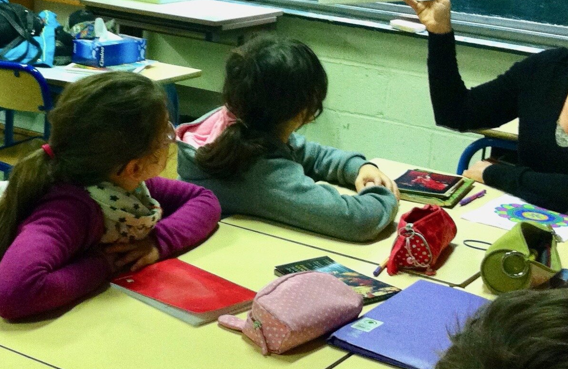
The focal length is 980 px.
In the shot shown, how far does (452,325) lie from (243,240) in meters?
0.58

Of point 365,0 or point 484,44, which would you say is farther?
point 484,44

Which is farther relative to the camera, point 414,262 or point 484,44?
point 484,44

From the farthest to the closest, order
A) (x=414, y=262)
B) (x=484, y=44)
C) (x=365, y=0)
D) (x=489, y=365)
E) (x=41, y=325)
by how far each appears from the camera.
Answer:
(x=484, y=44)
(x=365, y=0)
(x=414, y=262)
(x=41, y=325)
(x=489, y=365)

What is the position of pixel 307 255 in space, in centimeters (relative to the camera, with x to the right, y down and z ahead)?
(5, 15, 202)

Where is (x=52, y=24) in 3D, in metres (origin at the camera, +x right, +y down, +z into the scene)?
(-0.92, -0.64, 3.87)

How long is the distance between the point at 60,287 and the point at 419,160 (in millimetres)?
2844

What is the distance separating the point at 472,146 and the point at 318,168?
2.45 feet

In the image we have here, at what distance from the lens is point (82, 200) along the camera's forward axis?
5.80ft

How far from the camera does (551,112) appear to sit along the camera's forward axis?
2618 mm

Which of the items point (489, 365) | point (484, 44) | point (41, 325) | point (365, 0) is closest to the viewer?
point (489, 365)

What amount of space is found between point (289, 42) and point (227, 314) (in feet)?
2.46

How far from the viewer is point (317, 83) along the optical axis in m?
2.19

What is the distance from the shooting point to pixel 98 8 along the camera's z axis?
4.43 m

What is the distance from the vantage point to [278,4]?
4584 mm

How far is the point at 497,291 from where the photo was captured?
73.9 inches

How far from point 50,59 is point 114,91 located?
206 cm

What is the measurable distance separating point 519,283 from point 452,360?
104cm

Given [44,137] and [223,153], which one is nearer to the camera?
[223,153]

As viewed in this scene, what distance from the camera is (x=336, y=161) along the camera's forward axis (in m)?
2.53

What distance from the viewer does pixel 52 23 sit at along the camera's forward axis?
12.7 ft

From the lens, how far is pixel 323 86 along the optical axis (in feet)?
7.28

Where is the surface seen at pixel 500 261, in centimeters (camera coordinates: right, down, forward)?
(41, 15, 186)
